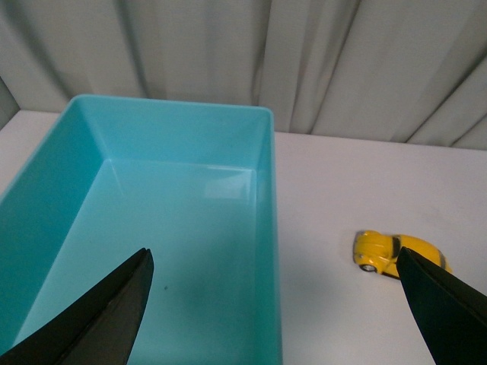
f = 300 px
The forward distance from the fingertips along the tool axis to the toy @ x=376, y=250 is 0.180 m.
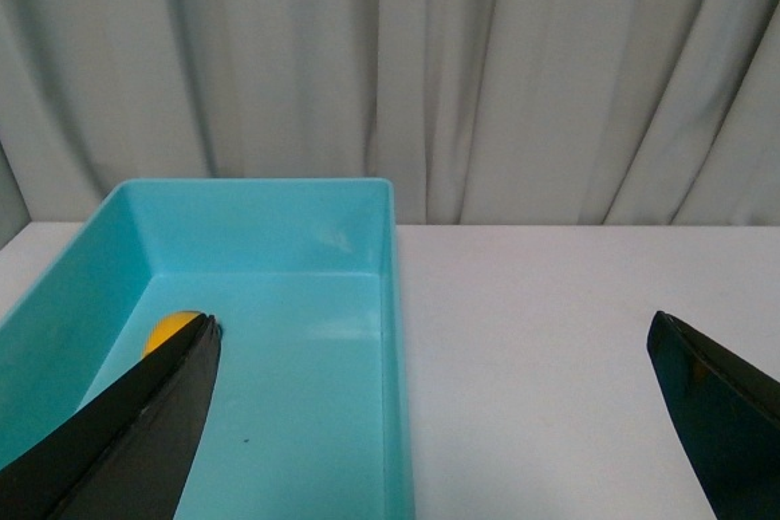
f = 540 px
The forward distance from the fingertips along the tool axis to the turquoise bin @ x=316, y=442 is 0.150 m.
